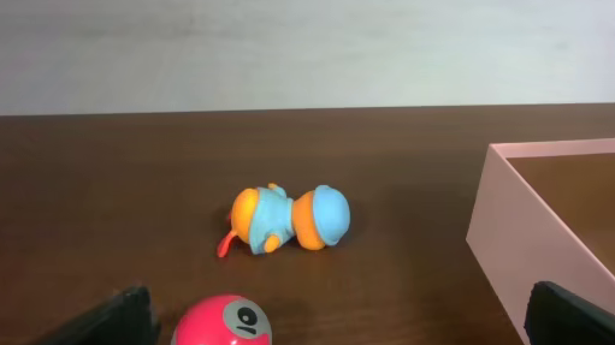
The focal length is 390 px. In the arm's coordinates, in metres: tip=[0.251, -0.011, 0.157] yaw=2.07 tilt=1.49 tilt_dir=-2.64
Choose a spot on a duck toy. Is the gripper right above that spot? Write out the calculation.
Duck toy: pixel (270, 218)
Going straight down, the gripper lands: below the image
Error right in the image ≈ -0.061 m
Error up in the image ≈ 0.199 m
Image right, in the arm's axes = (cos(yaw), sin(yaw)) = (cos(2.07), sin(2.07)) = (-0.479, 0.878)
Image up, in the arm's axes = (-sin(yaw), cos(yaw)) = (-0.878, -0.479)
Move = error right * image right + error up * image up = -0.061 * (-0.479, 0.878) + 0.199 * (-0.878, -0.479) = (-0.146, -0.149) m
New position = tip + move = (0.251, -0.011) + (-0.146, -0.149) = (0.105, -0.160) m
Length of the move = sqrt((-0.146)^2 + (-0.149)^2) = 0.209 m
Lined up (within 0.02 m)? 0.209 >= 0.02, so no
